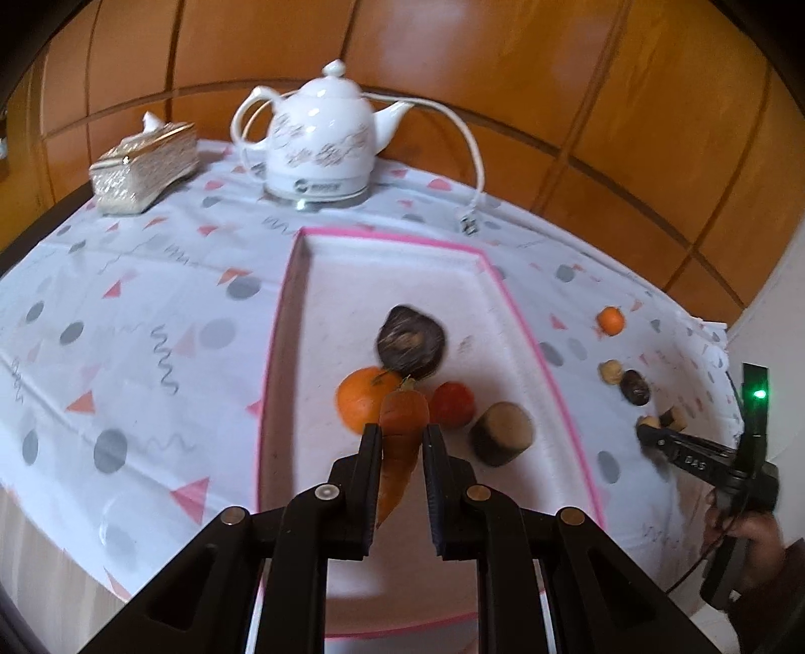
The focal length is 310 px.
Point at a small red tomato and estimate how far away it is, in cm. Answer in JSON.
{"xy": [451, 403], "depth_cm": 18.1}
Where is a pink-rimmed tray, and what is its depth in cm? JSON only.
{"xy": [345, 280], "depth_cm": 26.6}
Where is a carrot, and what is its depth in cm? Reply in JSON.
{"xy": [403, 409], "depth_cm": 13.1}
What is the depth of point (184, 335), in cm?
19.3
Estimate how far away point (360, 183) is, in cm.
36.9
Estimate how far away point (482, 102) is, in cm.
35.0
